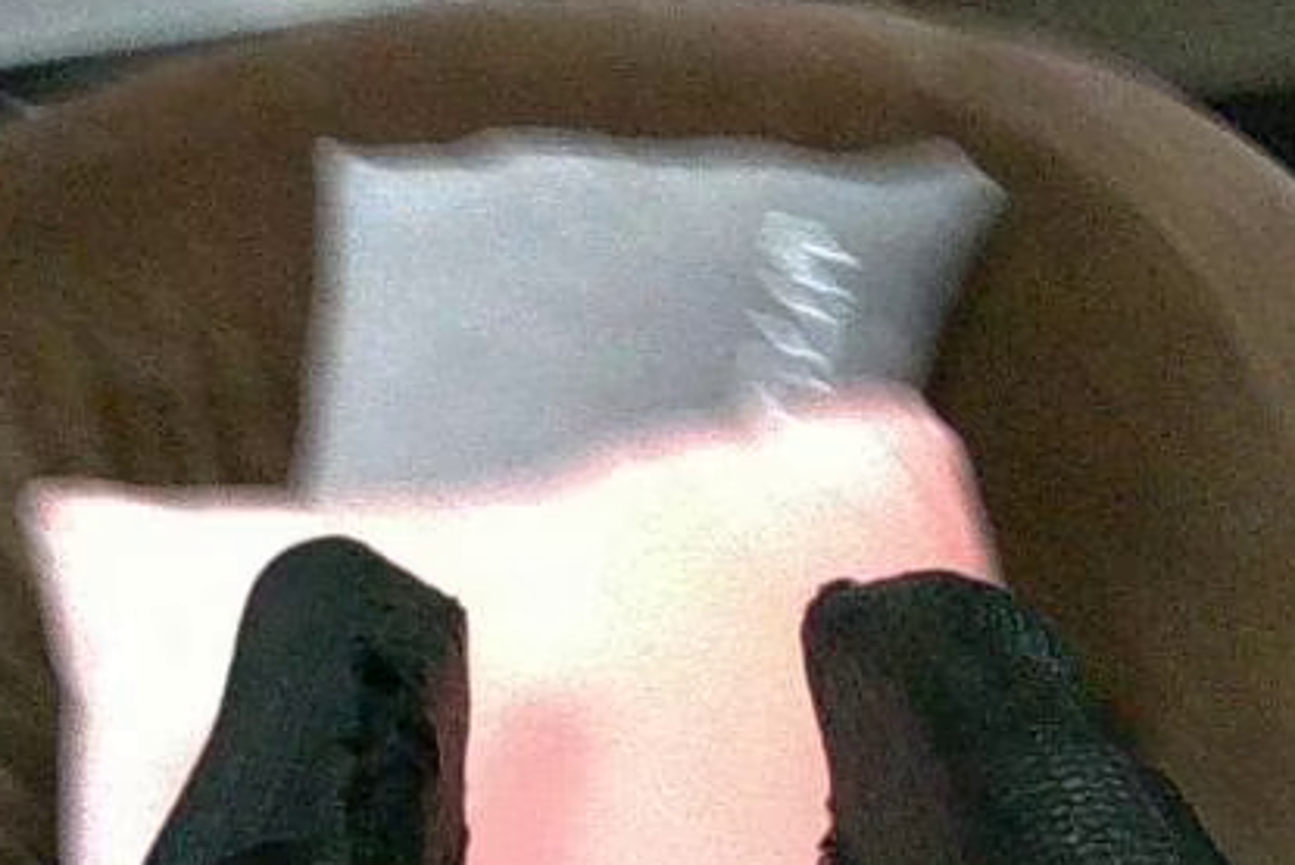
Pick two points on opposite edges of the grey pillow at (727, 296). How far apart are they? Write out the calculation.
Actual size ~ 25.5 cm
Endpoints: (317, 319), (959, 283)
Size in the image = sqrt((959 - 317)**2 + (319 - 283)**2) = 643 px
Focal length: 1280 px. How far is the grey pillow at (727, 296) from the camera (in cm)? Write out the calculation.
Distance = focal length * actual size / size in the image = 1280 * 25.5 / 643 = 50.8 cm
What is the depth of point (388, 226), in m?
0.518
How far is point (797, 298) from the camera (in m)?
0.437
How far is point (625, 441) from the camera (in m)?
0.443
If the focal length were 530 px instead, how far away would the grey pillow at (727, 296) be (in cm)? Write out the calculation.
Distance = focal length * actual size / size in the image = 530 * 25.5 / 643 = 21.0 cm
